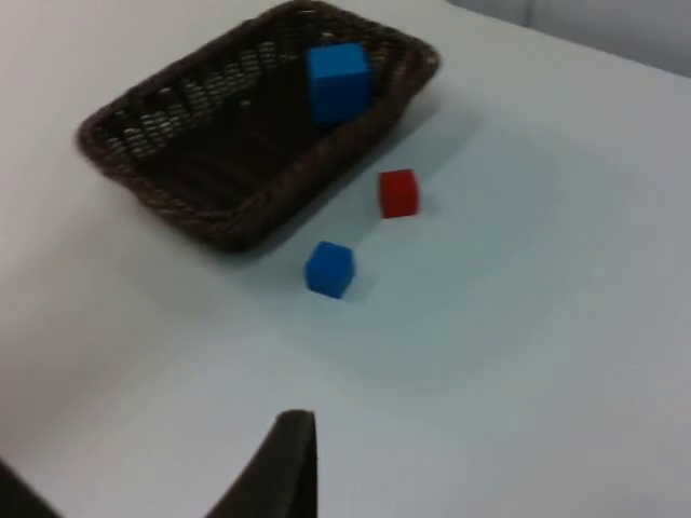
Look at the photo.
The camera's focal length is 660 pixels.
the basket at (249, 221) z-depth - 48 cm
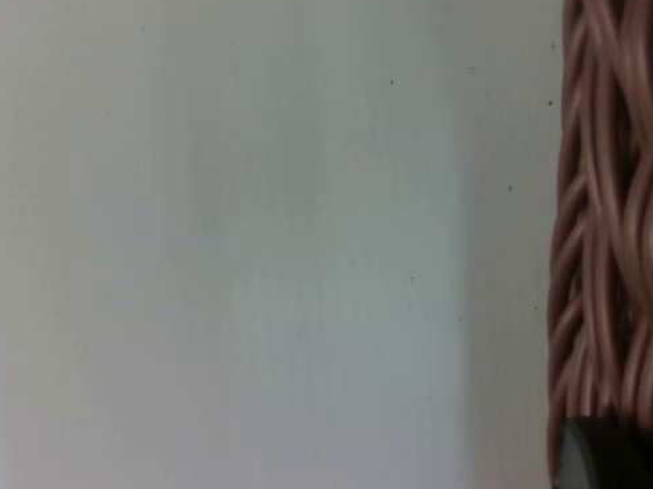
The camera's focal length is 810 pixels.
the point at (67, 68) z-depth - 20 cm
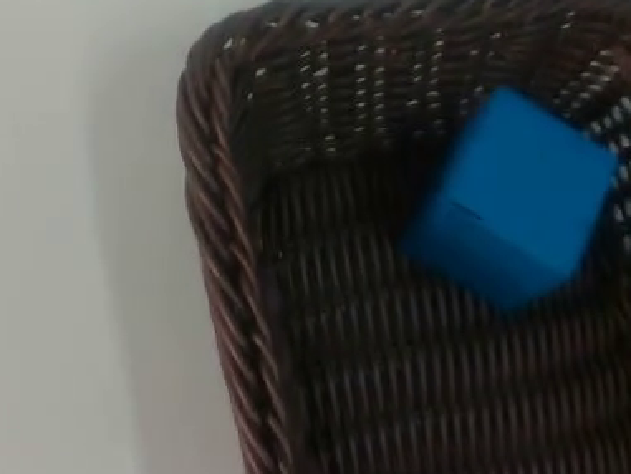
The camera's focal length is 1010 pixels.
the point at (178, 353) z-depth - 36 cm
